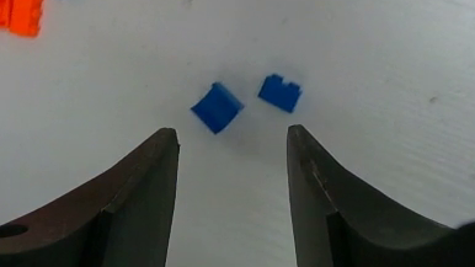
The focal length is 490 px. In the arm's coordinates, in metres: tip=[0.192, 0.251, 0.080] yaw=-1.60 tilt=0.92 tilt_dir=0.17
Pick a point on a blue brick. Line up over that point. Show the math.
Blue brick: at (283, 95)
Spot straight below the gripper: (272, 121)
Offset right in the picture ≈ 0.006 m
Offset up in the picture ≈ 0.011 m
Picture right, in the arm's axes = (cos(yaw), sin(yaw)) = (cos(-1.60), sin(-1.60)) = (-0.029, -1.000)
Picture up, in the arm's axes = (-sin(yaw), cos(yaw)) = (1.000, -0.029)
Move = offset right * picture right + offset up * picture up = 0.006 * (-0.029, -1.000) + 0.011 * (1.000, -0.029) = (0.011, -0.006) m
New position = tip + move = (0.192, 0.251) + (0.011, -0.006) = (0.203, 0.245) m
Length of the move = sqrt(0.011^2 + (-0.006)^2) = 0.013 m
Lined up before moving (within 0.02 m)? 0.013 < 0.02, so yes
